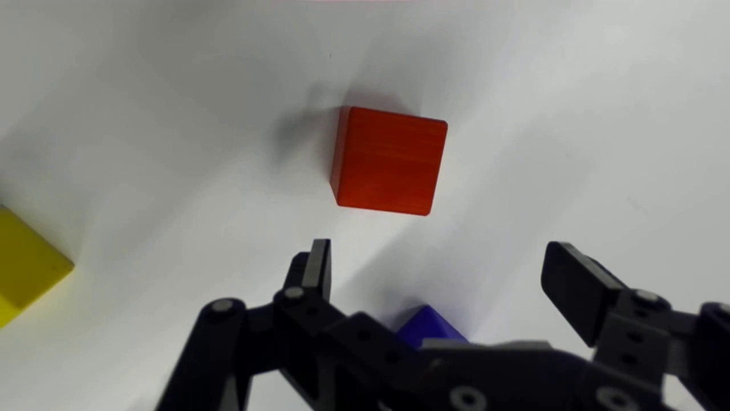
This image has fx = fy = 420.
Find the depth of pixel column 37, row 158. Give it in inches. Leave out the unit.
8.9
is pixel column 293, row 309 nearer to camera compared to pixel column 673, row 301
Yes.
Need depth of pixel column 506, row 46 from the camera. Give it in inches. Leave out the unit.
9.9
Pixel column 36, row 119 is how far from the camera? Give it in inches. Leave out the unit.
8.7
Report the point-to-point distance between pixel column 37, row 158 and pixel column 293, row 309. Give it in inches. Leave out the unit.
8.0
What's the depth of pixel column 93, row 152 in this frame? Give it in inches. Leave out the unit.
9.0
